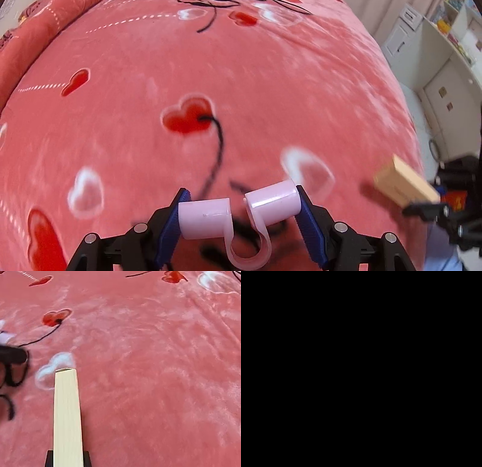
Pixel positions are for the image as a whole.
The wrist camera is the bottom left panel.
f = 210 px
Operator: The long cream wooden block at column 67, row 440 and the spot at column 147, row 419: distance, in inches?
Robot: 2.9 inches
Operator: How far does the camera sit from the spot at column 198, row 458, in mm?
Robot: 129 millimeters
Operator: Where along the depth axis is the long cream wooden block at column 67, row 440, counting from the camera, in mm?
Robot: 94 millimeters
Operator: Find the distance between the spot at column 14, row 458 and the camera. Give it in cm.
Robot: 13.7 centimeters
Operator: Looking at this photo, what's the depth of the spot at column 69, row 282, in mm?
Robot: 379 millimeters
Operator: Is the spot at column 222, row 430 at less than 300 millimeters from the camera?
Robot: Yes
